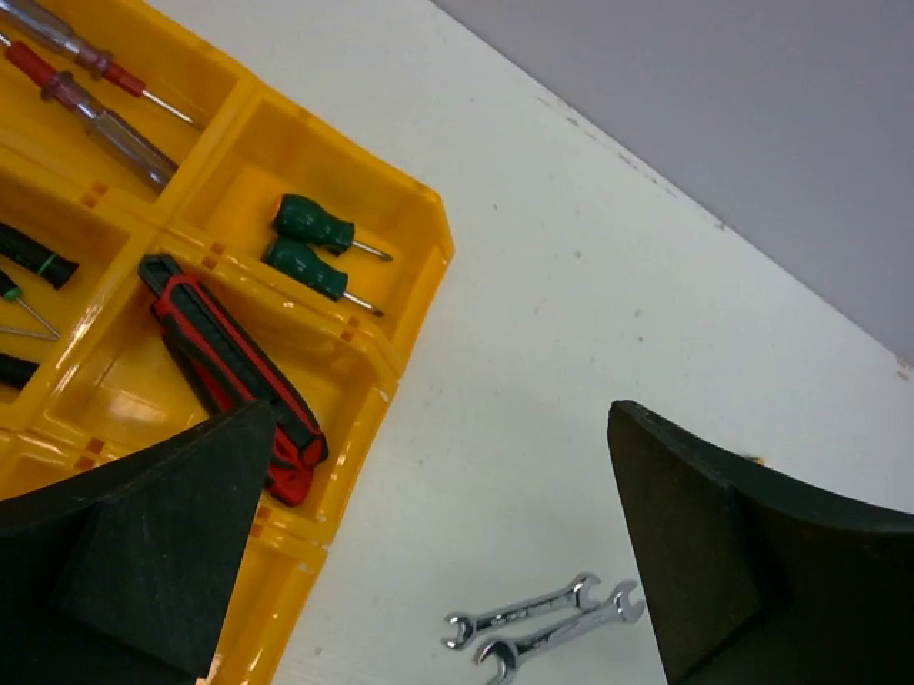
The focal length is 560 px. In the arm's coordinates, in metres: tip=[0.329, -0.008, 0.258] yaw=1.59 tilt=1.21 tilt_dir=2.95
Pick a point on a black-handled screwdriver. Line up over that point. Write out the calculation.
Black-handled screwdriver: pixel (10, 291)
Going straight down, the gripper lands at: (269, 469)
Error right in the picture ≈ -0.153 m
Error up in the picture ≈ 0.094 m
Picture right, in the arm's axes = (cos(yaw), sin(yaw)) = (cos(1.59), sin(1.59)) = (-0.019, 1.000)
Picture up, in the arm's axes = (-sin(yaw), cos(yaw)) = (-1.000, -0.019)
Move = error right × picture right + error up × picture up = -0.153 × (-0.019, 1.000) + 0.094 × (-1.000, -0.019) = (-0.091, -0.155) m
Target = tip + move = (0.329, -0.008) + (-0.091, -0.155) = (0.238, -0.163) m
Length of the move = √((-0.091)² + (-0.155)²) = 0.180 m
Lined up before moving (within 0.02 m)? 0.180 ≥ 0.02, so no
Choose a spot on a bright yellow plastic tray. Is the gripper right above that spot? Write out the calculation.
Bright yellow plastic tray: pixel (106, 396)
Going straight down, the gripper lands at: (269, 469)
Error right in the picture ≈ -0.100 m
Error up in the picture ≈ 0.041 m
Picture right, in the arm's axes = (cos(yaw), sin(yaw)) = (cos(1.59), sin(1.59)) = (-0.019, 1.000)
Picture up, in the arm's axes = (-sin(yaw), cos(yaw)) = (-1.000, -0.019)
Move = error right × picture right + error up × picture up = -0.100 × (-0.019, 1.000) + 0.041 × (-1.000, -0.019) = (-0.039, -0.101) m
Target = tip + move = (0.329, -0.008) + (-0.039, -0.101) = (0.290, -0.109) m
Length of the move = √((-0.039)² + (-0.101)²) = 0.108 m
Lined up (within 0.02 m)? 0.108 ≥ 0.02, so no
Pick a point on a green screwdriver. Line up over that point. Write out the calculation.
Green screwdriver: pixel (287, 256)
Going straight down, the gripper lands at: (269, 469)
Error right in the picture ≈ -0.005 m, ignoring height (the point only appears right of the landing spot because of the viewpoint)
Error up in the picture ≈ 0.139 m
Picture right, in the arm's axes = (cos(yaw), sin(yaw)) = (cos(1.59), sin(1.59)) = (-0.019, 1.000)
Picture up, in the arm's axes = (-sin(yaw), cos(yaw)) = (-1.000, -0.019)
Move = error right × picture right + error up × picture up = -0.005 × (-0.019, 1.000) + 0.139 × (-1.000, -0.019) = (-0.139, -0.008) m
Target = tip + move = (0.329, -0.008) + (-0.139, -0.008) = (0.190, -0.016) m
Length of the move = √((-0.139)² + (-0.008)²) = 0.139 m
Lined up before moving (within 0.02 m)? 0.139 ≥ 0.02, so no
